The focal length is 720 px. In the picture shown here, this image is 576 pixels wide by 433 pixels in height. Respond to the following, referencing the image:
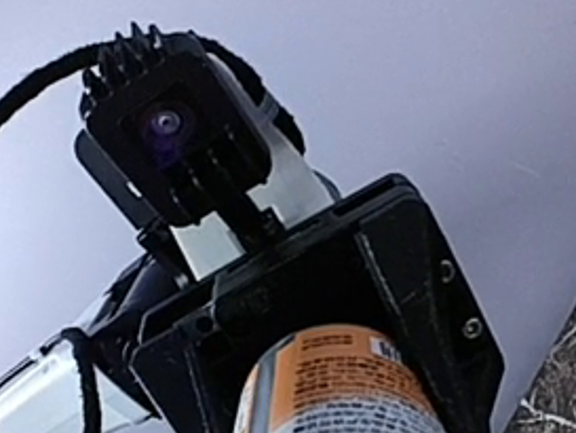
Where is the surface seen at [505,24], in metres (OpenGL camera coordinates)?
(0.214, 0.195, -0.685)

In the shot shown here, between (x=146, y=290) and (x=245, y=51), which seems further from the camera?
(x=245, y=51)

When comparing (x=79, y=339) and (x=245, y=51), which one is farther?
(x=245, y=51)

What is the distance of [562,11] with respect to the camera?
2.250ft

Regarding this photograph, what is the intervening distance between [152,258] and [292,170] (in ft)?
0.431

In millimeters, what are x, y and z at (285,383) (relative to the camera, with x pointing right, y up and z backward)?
(-1, -36, -154)

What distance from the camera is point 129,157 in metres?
0.185

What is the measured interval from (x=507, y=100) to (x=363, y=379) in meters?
0.597

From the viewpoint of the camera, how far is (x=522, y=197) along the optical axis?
70.1cm

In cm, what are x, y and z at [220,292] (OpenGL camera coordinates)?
(-2.0, -2.3, -21.7)

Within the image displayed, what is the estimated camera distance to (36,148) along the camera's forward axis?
671 millimetres

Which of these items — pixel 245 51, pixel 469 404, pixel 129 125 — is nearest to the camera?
pixel 469 404

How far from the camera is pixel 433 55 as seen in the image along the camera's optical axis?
0.684 metres

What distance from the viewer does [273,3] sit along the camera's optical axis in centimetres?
67.3

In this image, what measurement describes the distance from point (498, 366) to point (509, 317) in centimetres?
53.5

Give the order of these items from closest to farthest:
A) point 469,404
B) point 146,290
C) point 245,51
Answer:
point 469,404, point 146,290, point 245,51

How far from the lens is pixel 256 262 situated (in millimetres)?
220

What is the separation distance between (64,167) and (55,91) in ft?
0.240

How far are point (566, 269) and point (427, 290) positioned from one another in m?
0.589

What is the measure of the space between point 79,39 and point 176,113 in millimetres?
533

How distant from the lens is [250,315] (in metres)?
0.212

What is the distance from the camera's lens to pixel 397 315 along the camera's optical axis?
0.579ft

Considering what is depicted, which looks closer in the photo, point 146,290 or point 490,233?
point 146,290
